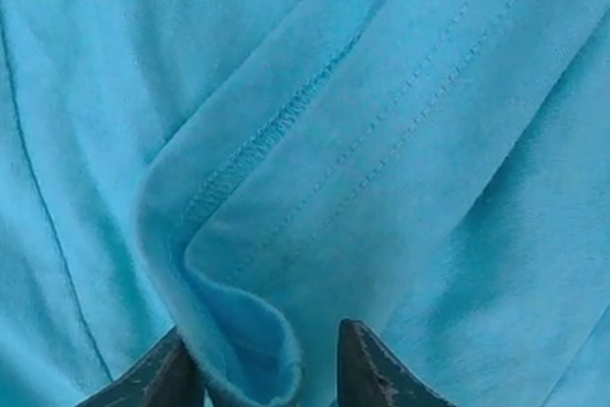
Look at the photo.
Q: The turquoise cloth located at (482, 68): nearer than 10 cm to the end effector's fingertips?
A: Yes.
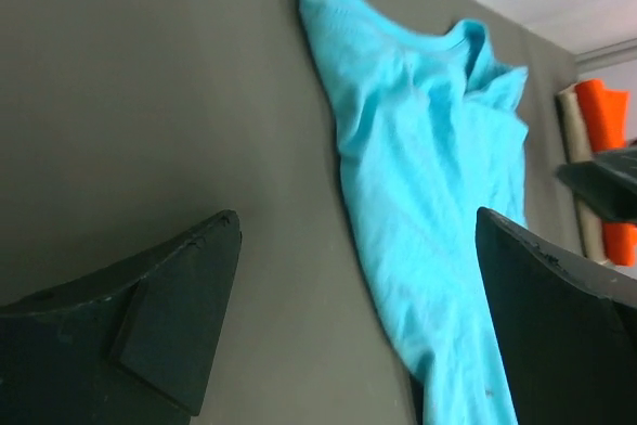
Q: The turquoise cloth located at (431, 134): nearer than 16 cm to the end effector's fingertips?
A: Yes.
